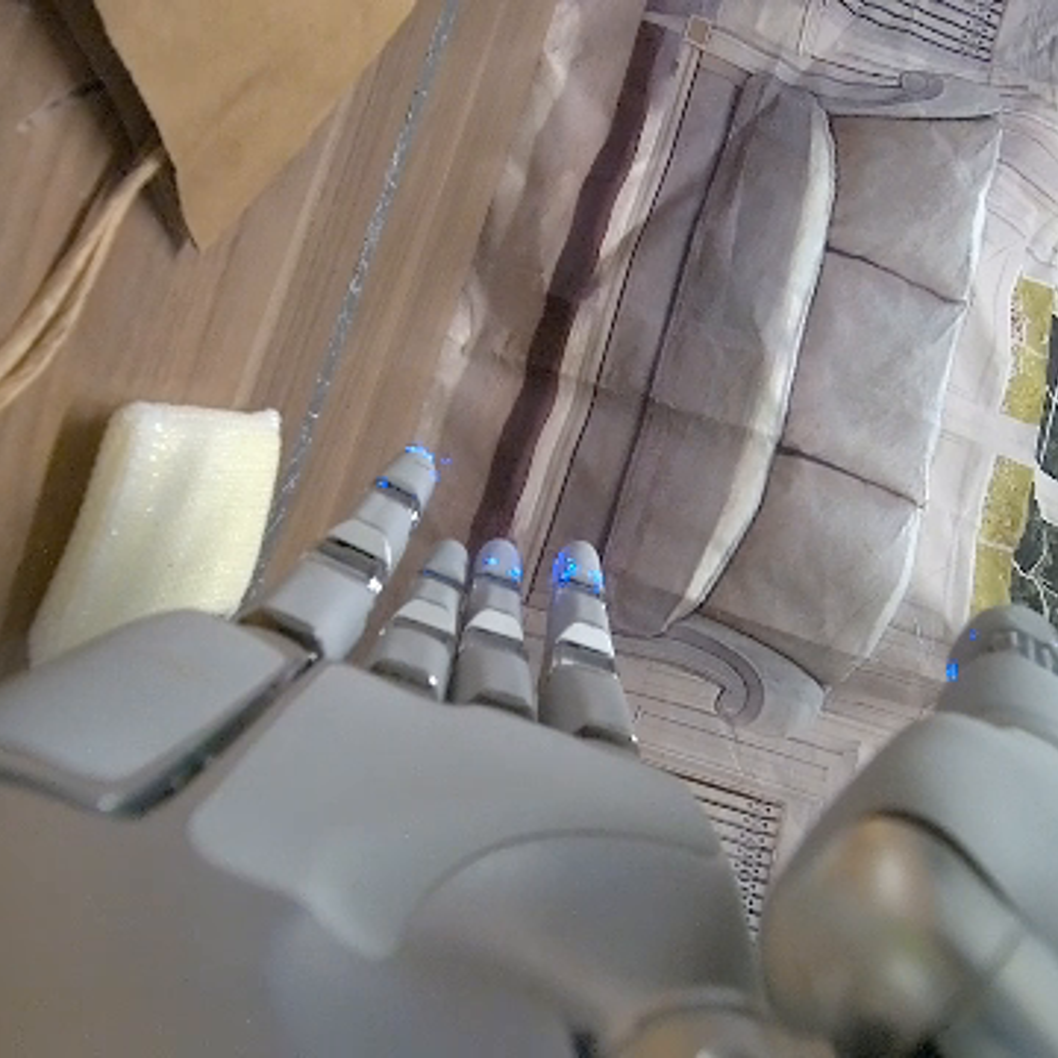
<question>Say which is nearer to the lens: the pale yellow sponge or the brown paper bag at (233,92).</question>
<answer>brown paper bag</answer>
